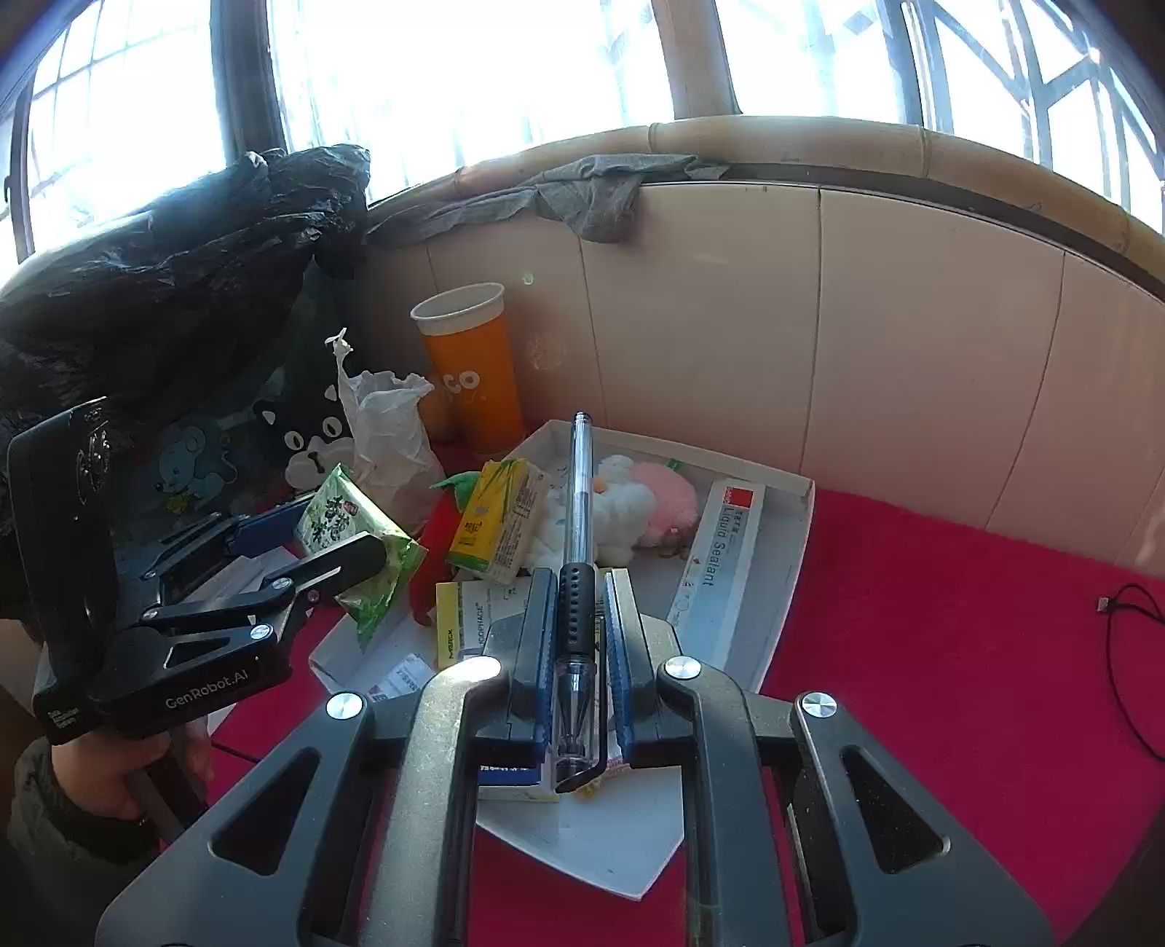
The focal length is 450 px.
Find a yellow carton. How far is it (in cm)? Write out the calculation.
Position in the image: (499, 521)
Edge pixels: (478, 577), (525, 460)
Span in pixels = sqrt((525 - 478)^2 + (577 - 460)^2) = 126 px
True span ≈ 7.4 cm
Distance from the camera = focal length * true span / span in pixels = 450 * 7.4 / 126 = 26.4 cm
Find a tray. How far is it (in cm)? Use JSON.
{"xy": [605, 838], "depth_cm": 18.1}
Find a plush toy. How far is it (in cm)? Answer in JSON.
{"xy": [634, 503], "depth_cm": 27.7}
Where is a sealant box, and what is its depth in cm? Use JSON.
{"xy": [718, 553], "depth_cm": 28.7}
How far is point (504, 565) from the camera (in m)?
0.26
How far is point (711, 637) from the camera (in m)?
0.24
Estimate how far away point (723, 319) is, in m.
0.33
